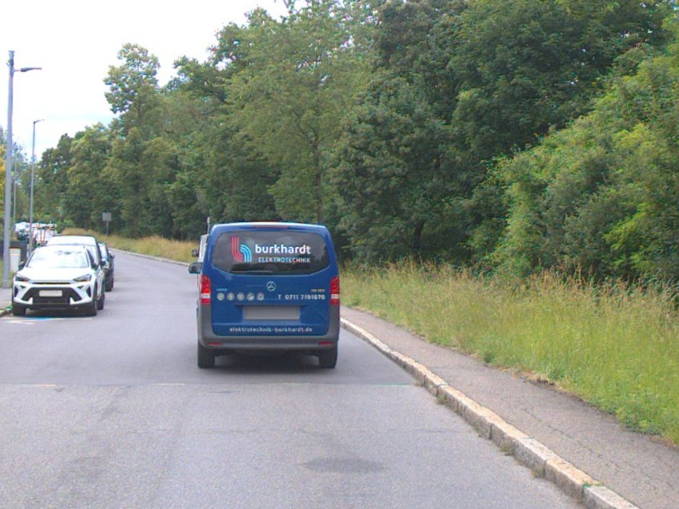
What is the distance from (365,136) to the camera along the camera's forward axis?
1605 inches

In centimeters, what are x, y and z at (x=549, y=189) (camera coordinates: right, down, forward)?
(416, -123, 2317)

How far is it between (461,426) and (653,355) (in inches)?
139

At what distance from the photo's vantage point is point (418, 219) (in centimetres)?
4101

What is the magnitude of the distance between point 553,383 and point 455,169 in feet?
87.4

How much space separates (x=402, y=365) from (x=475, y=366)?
1.12 meters

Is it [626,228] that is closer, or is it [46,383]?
[46,383]

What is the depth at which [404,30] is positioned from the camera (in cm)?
4326

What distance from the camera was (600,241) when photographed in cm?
2145

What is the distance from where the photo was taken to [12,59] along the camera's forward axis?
39.3 m

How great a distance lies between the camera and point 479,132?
38.6 meters

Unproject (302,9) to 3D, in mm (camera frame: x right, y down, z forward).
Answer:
(-1801, -11259, 56645)

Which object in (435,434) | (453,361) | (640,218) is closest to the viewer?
(435,434)

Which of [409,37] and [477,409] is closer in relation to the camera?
[477,409]

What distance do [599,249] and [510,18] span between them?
1768 centimetres

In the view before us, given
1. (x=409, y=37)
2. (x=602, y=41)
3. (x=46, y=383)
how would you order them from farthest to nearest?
(x=409, y=37)
(x=602, y=41)
(x=46, y=383)

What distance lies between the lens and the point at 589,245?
21432 millimetres

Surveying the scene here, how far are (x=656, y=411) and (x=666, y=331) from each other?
319 centimetres

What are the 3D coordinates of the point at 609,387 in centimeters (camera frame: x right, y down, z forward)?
(290, 137, 1259)

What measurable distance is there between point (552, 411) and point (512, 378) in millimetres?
2711

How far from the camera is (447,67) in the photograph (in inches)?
1653

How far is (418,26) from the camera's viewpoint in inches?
1692
